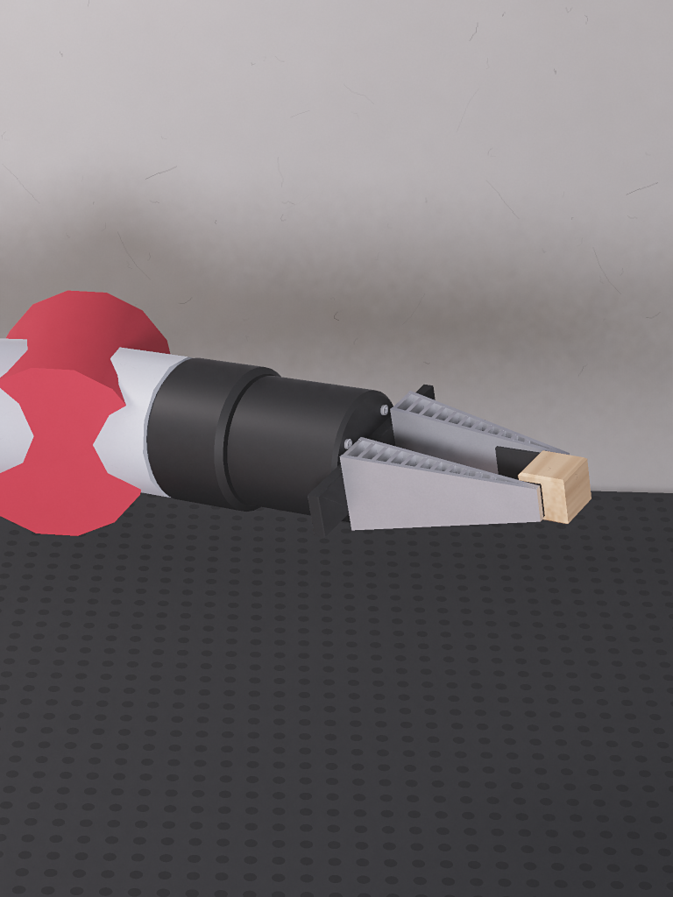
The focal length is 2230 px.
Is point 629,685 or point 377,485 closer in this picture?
point 377,485

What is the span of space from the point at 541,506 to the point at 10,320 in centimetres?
66.8

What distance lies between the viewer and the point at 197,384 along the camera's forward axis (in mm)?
1062

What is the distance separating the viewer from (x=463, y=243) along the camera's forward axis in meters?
1.543

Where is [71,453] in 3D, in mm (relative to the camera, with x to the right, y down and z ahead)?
(-129, 2, 1088)

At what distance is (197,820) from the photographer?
123.0 cm

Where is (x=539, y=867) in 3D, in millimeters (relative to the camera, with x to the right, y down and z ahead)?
(109, 226, 1204)

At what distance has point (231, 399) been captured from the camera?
105.1 cm

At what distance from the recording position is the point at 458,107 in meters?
1.500

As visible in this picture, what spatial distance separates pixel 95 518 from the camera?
110.2 centimetres

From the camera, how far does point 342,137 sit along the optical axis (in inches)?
59.36

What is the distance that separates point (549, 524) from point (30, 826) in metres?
0.491

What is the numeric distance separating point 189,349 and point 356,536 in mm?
179

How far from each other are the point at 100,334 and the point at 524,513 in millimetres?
252

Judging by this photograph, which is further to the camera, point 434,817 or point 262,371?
point 434,817

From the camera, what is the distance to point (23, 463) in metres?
1.092

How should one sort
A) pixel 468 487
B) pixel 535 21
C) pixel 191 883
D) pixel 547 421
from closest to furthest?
pixel 468 487 → pixel 191 883 → pixel 535 21 → pixel 547 421
